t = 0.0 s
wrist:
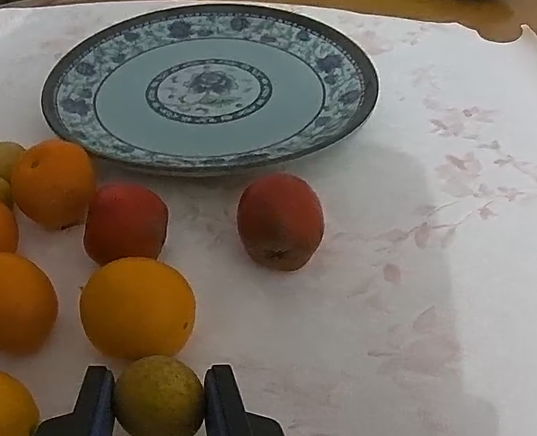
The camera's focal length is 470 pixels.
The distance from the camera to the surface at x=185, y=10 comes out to 29.2 cm.
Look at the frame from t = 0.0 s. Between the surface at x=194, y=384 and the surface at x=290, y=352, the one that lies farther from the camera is the surface at x=290, y=352.
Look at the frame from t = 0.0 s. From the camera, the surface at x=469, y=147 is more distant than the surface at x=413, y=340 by 7.1 cm.
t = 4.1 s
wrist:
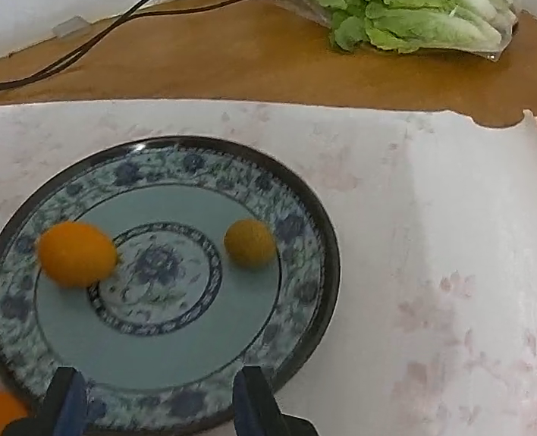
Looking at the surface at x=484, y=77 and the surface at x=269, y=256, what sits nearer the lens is the surface at x=269, y=256.
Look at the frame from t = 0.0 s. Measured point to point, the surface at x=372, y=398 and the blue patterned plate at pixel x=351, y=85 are 16.3 cm apart.
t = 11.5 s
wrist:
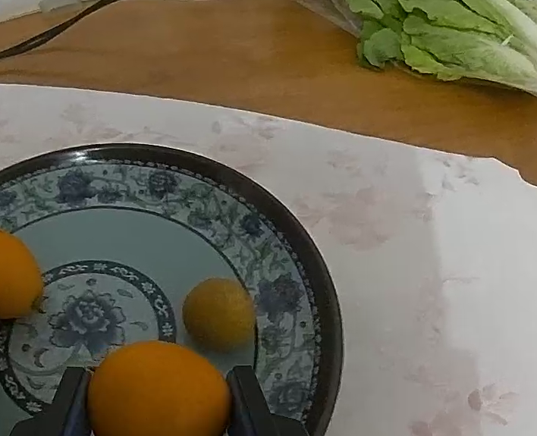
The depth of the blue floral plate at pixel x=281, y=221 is 17.9 cm.
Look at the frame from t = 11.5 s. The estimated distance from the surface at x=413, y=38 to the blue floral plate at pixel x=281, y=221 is 21.9 cm.
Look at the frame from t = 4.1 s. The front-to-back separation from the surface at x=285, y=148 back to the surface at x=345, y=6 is 10.0 cm.
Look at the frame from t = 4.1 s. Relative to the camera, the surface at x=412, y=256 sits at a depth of 23.2 cm.
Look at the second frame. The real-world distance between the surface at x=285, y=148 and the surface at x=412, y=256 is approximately 10.6 cm.
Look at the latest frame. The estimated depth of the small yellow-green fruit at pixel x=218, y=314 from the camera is 14.5 cm.
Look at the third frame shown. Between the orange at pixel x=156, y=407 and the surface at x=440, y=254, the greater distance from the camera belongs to the surface at x=440, y=254.
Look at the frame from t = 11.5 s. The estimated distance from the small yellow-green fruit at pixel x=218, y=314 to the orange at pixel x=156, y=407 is 5.2 cm.
